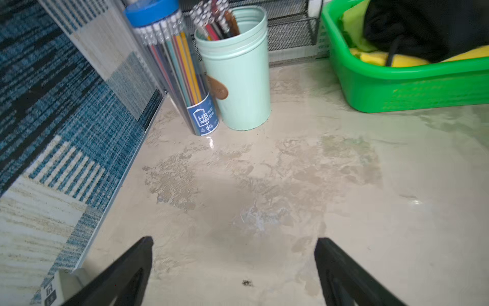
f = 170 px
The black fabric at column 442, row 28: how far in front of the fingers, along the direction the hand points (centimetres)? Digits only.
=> 14.7
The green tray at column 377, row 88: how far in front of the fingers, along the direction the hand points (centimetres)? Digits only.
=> 19.5
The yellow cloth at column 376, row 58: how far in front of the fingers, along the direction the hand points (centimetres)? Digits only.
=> 19.3
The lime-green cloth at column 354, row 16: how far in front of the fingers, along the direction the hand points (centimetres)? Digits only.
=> 32.8
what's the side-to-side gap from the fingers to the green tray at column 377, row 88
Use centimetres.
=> right: 19.9
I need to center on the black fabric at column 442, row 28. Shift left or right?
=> right
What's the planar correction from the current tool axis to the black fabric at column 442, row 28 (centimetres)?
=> right: 20.9, up: 11.3
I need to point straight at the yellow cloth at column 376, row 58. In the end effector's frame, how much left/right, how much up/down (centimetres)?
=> right: 18.2, up: 8.7
